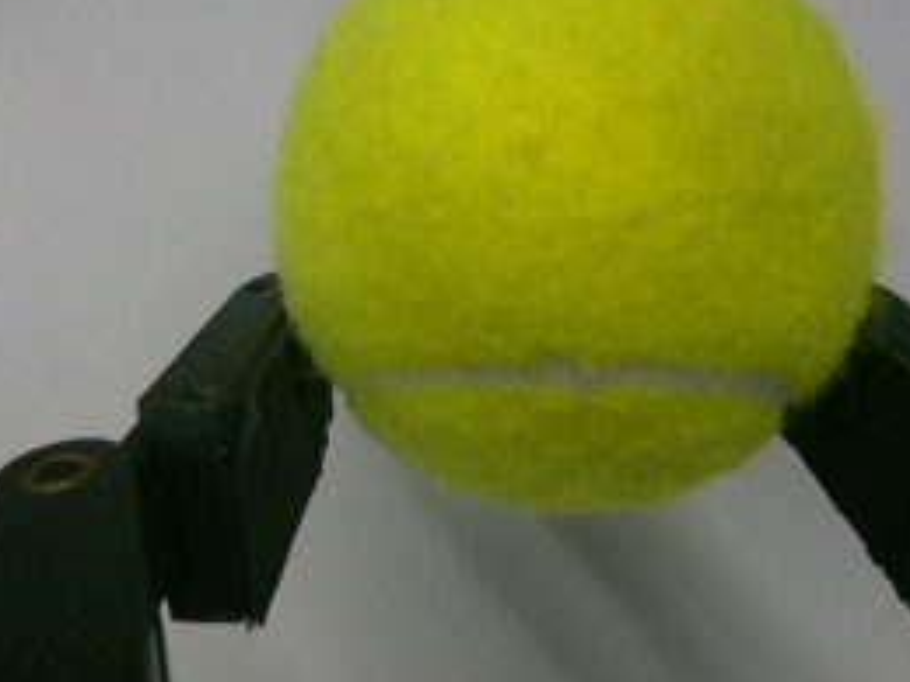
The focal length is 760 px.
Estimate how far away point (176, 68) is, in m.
0.197
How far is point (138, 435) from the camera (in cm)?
7.0
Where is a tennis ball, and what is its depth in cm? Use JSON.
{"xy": [579, 180], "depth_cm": 5.9}
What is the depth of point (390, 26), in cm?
6.5
